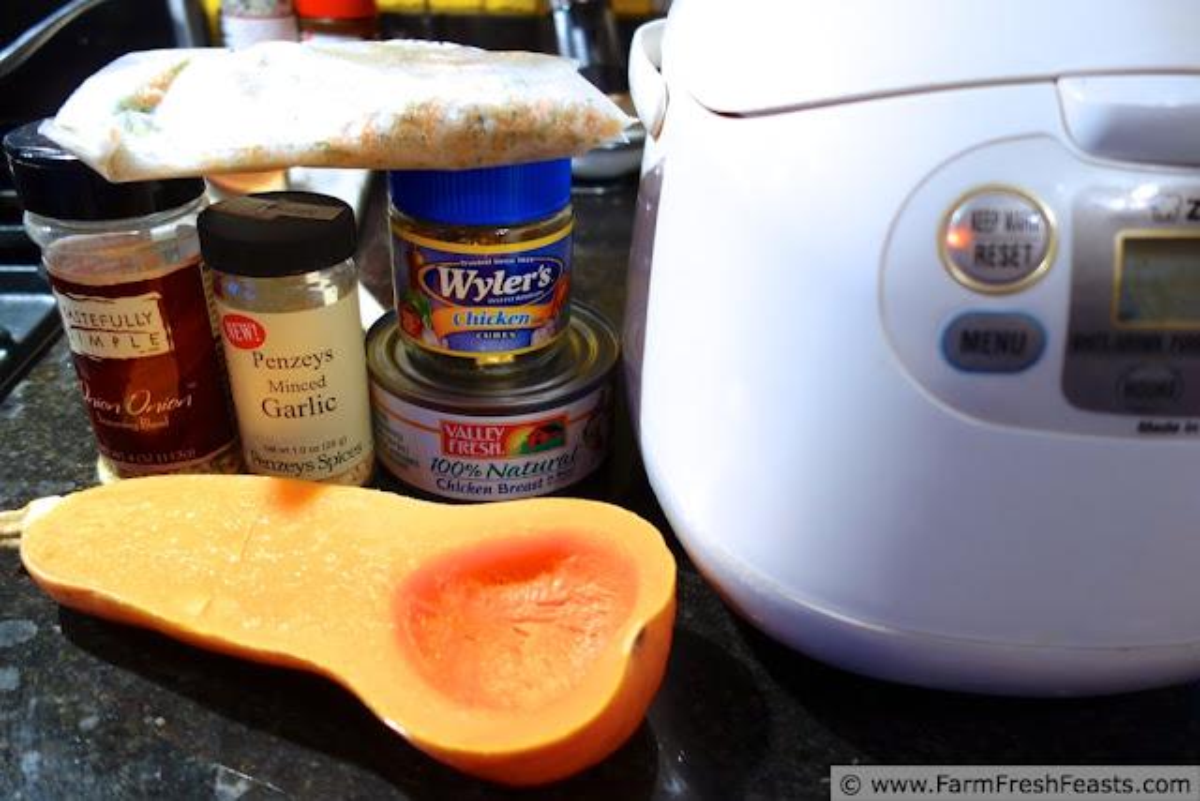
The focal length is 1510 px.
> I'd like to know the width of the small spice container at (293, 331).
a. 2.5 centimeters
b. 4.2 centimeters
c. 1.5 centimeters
b. 4.2 centimeters
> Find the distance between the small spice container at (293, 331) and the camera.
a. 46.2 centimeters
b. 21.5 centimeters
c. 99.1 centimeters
a. 46.2 centimeters
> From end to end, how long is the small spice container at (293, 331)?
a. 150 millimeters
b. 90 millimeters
b. 90 millimeters
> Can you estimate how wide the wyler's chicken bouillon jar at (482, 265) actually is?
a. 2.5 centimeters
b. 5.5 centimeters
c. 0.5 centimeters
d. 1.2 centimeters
b. 5.5 centimeters
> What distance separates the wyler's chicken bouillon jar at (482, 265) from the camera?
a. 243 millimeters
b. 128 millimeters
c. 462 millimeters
c. 462 millimeters
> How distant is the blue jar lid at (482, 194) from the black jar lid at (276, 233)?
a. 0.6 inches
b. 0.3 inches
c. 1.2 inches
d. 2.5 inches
d. 2.5 inches
